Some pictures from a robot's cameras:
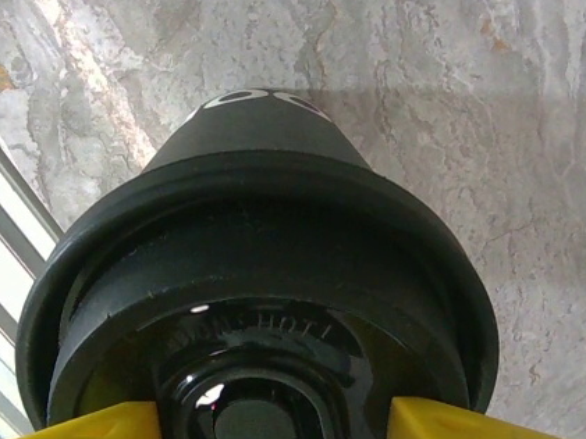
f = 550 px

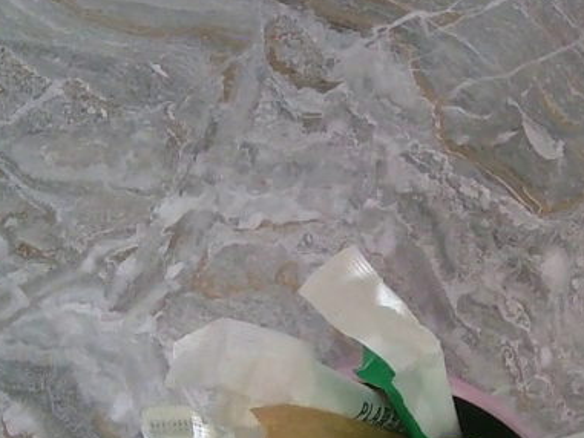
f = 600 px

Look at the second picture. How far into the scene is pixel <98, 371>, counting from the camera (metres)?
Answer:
0.328 m
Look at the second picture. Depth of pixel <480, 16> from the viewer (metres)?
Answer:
0.334 m
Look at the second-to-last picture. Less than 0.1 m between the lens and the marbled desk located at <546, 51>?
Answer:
nope
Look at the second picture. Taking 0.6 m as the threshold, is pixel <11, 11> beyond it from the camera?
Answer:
nope
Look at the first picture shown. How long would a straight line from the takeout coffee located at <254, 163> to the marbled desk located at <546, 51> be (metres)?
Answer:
0.144 m
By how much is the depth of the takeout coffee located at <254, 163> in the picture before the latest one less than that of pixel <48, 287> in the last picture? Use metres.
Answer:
0.257 m
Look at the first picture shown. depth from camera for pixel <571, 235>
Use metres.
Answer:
0.219 m
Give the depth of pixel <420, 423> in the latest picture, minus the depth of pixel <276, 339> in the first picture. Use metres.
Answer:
0.043 m
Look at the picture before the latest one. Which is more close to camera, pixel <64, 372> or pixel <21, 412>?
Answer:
pixel <64, 372>
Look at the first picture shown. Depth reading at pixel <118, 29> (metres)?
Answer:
0.173 m
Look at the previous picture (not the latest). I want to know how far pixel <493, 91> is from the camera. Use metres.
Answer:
0.190 m
